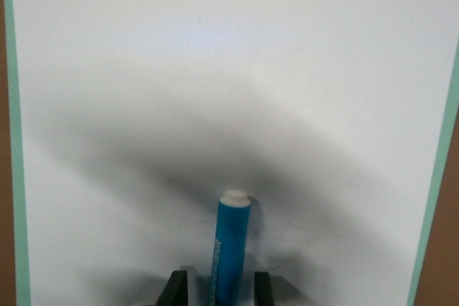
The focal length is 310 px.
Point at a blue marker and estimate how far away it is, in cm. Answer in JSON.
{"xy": [235, 203], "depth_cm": 15.1}
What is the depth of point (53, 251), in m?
0.167
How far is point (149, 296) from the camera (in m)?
0.171
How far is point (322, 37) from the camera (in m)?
0.147
